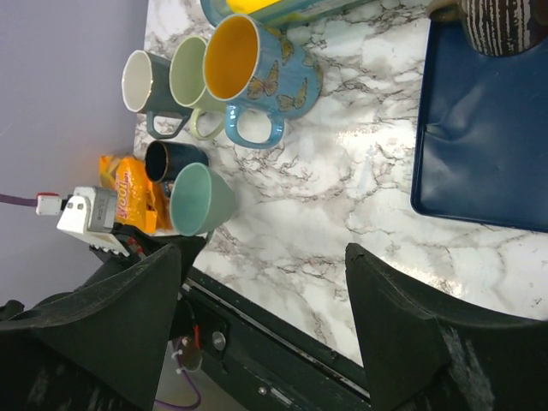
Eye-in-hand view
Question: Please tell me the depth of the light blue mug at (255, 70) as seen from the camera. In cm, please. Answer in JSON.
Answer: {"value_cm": 31.6}

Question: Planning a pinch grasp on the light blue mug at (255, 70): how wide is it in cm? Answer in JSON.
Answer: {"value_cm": 12.7}

